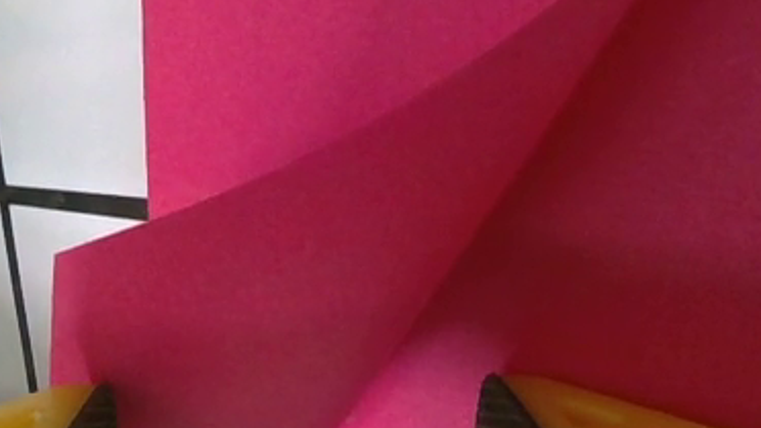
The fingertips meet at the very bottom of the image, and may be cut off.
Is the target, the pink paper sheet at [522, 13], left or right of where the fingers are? right
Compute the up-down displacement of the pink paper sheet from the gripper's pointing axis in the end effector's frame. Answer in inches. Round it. up: 2 inches
